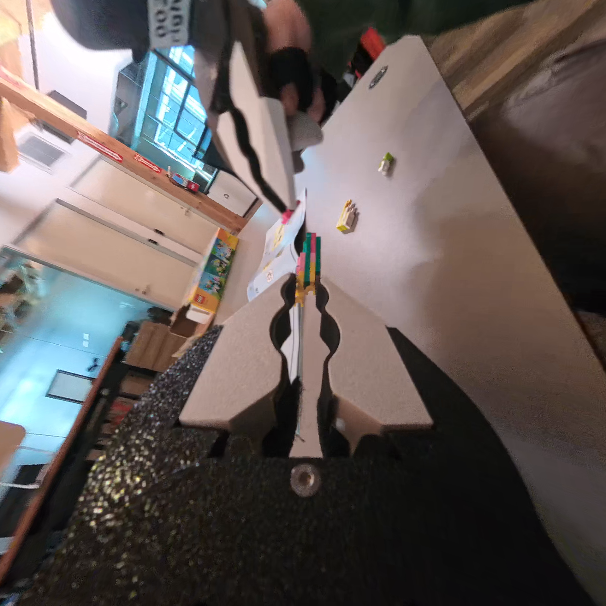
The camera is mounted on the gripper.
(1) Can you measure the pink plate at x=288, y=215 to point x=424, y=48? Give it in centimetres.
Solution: Roughly 31 cm.
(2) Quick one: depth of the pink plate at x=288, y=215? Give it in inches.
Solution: Roughly 7 in.
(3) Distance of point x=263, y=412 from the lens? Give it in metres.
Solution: Roughly 0.07 m.
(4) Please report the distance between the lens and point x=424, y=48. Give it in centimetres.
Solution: Roughly 30 cm.
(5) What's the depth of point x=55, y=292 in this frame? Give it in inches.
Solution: Roughly 129 in.
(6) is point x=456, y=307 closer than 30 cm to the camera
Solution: Yes.
